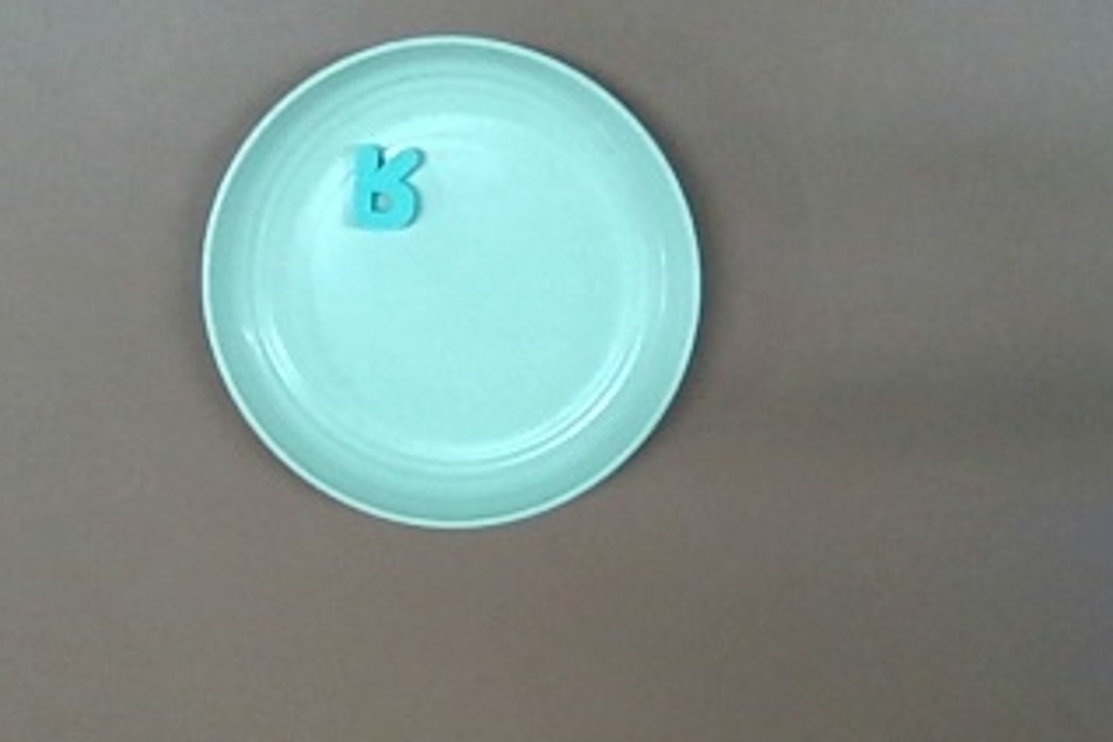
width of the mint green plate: 20.2 centimeters.
